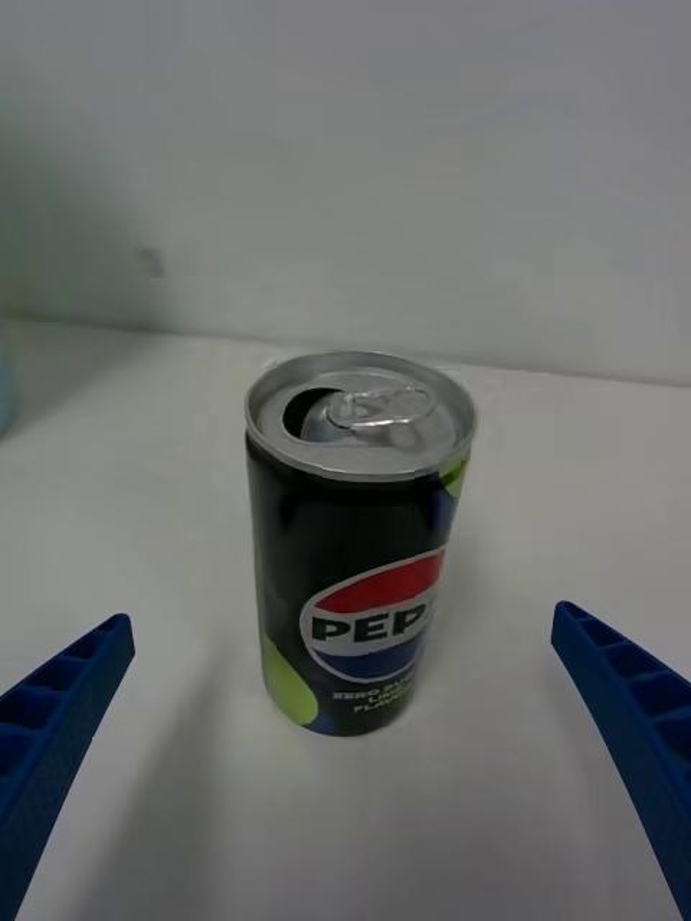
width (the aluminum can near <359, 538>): 4.7 centimeters
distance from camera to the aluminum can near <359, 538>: 11.9 centimeters
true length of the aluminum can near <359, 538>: 11.2 centimeters
